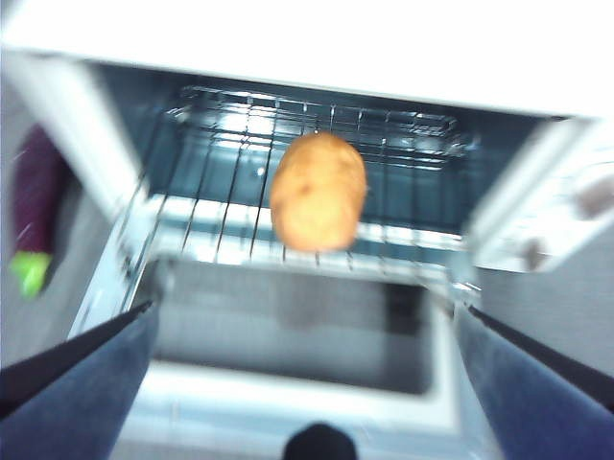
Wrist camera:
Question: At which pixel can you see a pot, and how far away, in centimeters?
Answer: can't see any pot

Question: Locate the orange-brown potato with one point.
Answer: (317, 191)

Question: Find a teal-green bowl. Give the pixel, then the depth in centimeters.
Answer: teal-green bowl not found

